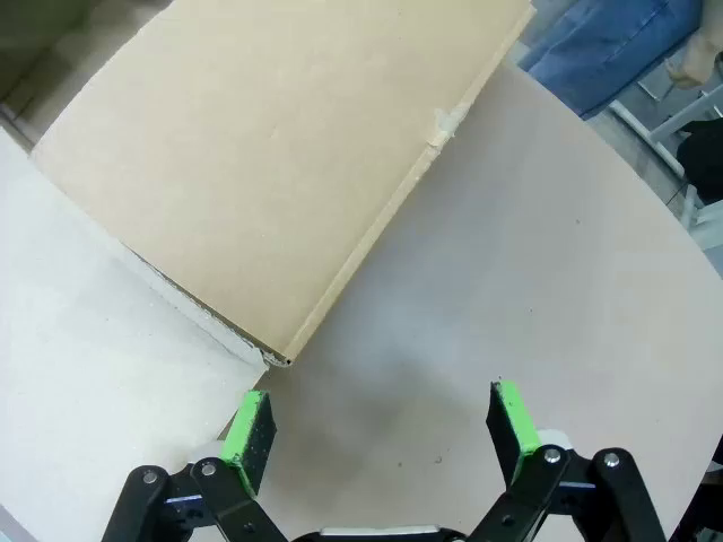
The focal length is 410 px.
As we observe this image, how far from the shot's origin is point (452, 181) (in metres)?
0.281

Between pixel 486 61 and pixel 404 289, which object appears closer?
pixel 486 61

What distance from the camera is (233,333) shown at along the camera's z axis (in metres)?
0.149

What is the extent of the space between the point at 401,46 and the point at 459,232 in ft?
0.475

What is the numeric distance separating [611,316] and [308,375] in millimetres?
236

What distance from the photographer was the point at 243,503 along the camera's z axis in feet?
0.261

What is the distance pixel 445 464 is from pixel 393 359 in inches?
3.19

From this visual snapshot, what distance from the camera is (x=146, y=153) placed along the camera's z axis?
0.395 feet

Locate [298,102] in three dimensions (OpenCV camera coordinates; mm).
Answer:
(-23, -66, 141)

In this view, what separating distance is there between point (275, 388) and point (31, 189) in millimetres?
180

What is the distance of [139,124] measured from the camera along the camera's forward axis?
11.8cm

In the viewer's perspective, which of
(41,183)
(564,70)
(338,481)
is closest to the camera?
(41,183)

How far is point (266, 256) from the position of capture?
0.458 ft

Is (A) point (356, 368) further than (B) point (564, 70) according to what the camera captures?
No

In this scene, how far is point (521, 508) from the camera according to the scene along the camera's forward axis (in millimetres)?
75

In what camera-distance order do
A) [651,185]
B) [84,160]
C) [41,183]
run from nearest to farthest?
[84,160] → [41,183] → [651,185]

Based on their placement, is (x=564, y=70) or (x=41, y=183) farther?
(x=564, y=70)

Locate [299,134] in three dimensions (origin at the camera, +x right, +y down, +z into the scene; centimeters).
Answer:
(-2.3, -5.3, 14.2)

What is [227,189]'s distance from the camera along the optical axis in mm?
133

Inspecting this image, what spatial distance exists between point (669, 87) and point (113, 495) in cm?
230.2

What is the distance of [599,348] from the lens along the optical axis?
0.913 feet

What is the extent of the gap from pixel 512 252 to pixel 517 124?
0.108m

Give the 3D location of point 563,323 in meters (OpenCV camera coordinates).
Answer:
(0.148, 0.033, 0.277)
